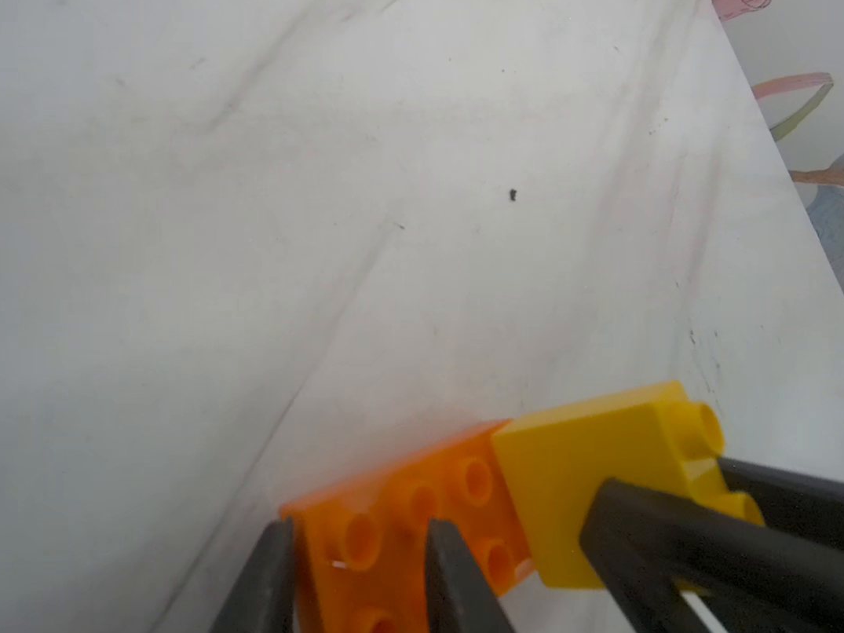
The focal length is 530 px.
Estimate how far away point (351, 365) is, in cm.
12.0
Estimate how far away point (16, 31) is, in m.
0.099
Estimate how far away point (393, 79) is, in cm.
15.9
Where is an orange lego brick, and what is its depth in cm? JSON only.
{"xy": [362, 524], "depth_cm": 9.1}
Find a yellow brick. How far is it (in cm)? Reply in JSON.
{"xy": [639, 435], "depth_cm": 9.7}
